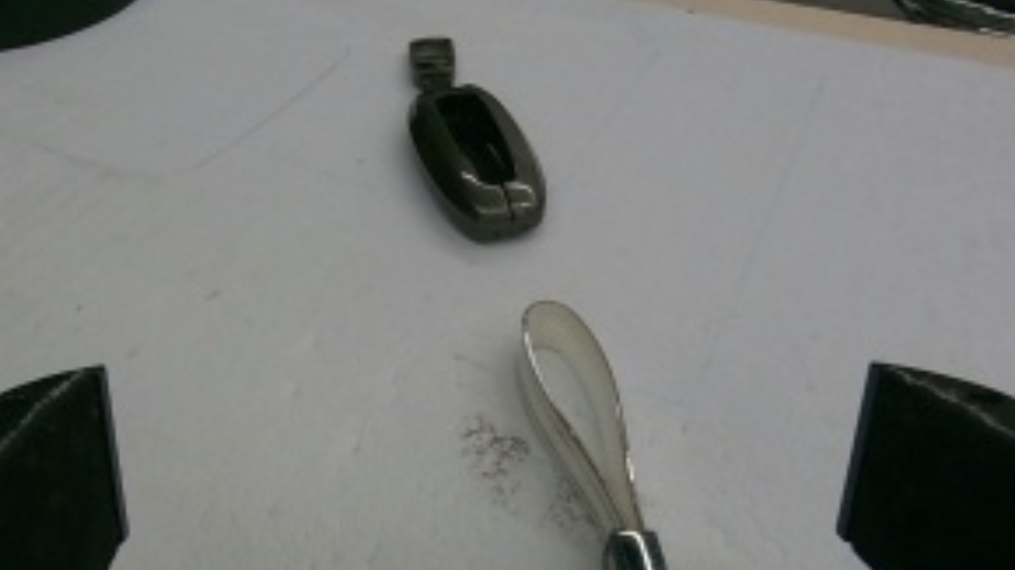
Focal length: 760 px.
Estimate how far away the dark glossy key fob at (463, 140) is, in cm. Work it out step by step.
Physical size ≈ 3.8 cm
Edges: (420, 162), (510, 117)
Size in pixels = √((510 - 420)² + (162 - 117)²) = 101 px
Distance = focal length · physical size / size in pixels = 760 · 3.8 / 101 = 28.6 cm
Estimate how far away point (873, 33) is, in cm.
34.6
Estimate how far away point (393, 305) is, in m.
0.236
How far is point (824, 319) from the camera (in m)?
0.221
